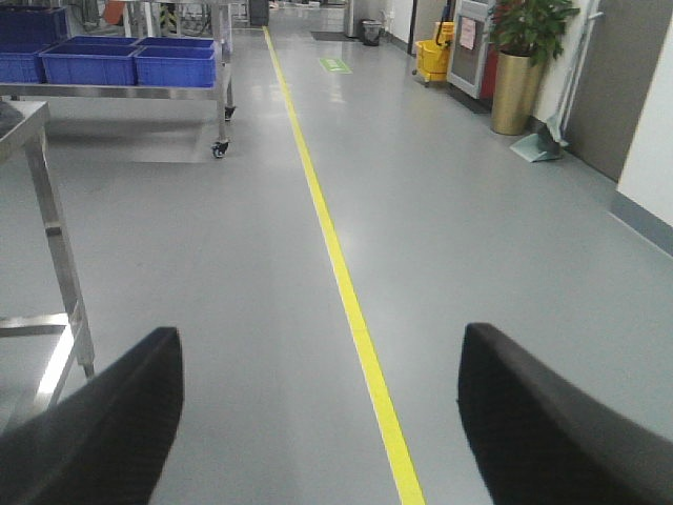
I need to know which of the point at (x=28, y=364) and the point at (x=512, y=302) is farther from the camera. The point at (x=512, y=302)
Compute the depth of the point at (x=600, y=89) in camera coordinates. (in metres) 2.96 meters
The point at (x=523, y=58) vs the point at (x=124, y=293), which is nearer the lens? The point at (x=124, y=293)
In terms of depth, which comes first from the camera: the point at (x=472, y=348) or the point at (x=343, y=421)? The point at (x=472, y=348)
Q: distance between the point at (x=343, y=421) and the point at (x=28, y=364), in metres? 0.90 meters
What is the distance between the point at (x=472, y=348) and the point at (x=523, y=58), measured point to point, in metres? 3.59 meters
